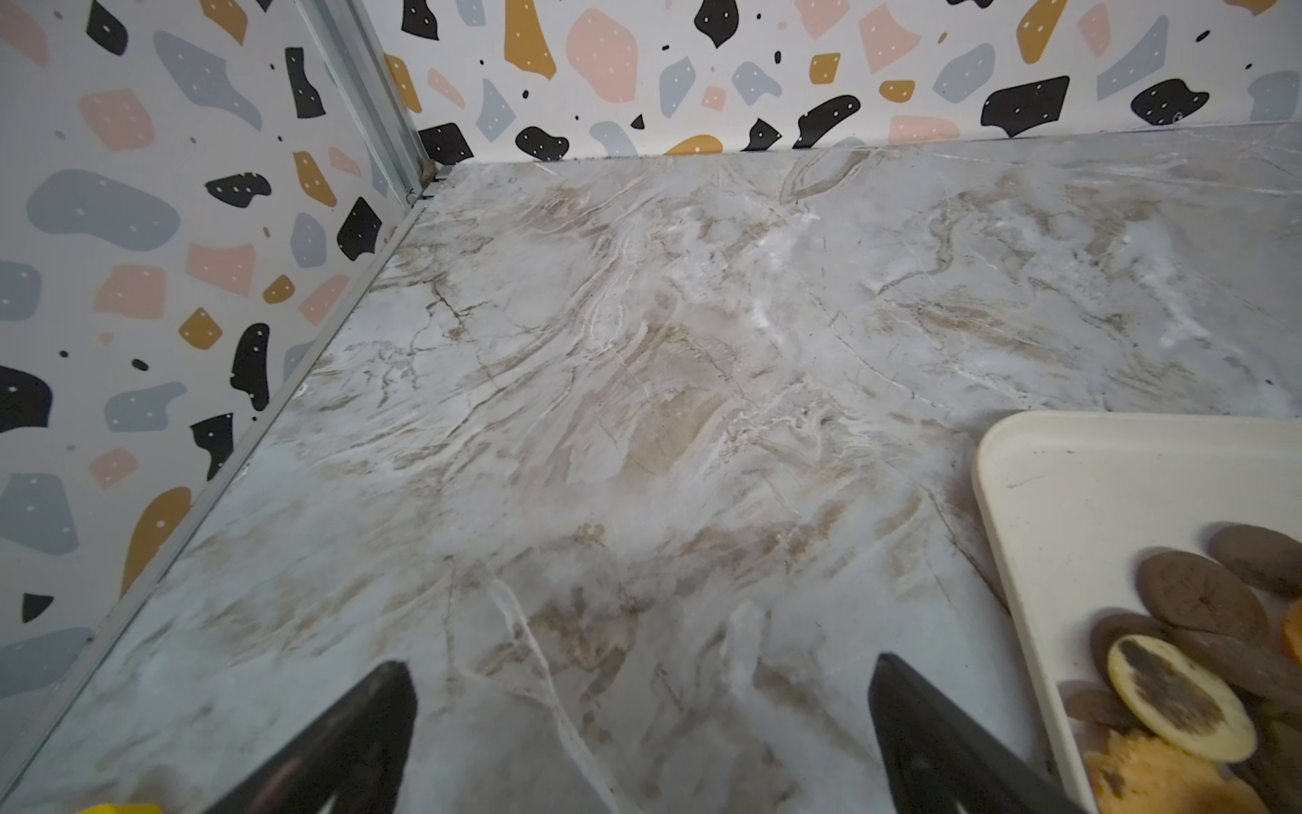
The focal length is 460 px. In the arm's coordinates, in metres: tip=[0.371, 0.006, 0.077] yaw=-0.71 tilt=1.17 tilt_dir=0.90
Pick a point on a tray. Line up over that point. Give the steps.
Tray: pixel (1100, 490)
Spot straight below the gripper: (664, 735)
Gap right in the picture ~ 0.170 m
Gap up in the picture ~ 0.072 m
Picture right, in the arm's axes = (cos(yaw), sin(yaw)) = (cos(-0.71), sin(-0.71)) = (0.758, -0.652)
Picture up, in the arm's axes = (-sin(yaw), cos(yaw)) = (0.652, 0.758)
Move = gap right * picture right + gap up * picture up = 0.170 * (0.758, -0.652) + 0.072 * (0.652, 0.758) = (0.176, -0.056) m
New position = tip + move = (0.371, 0.006) + (0.176, -0.056) = (0.547, -0.050) m
Distance to move = sqrt(0.176**2 + (-0.056)**2) = 0.185 m
Lined up already (within 0.02 m)? 0.185 >= 0.02, so no
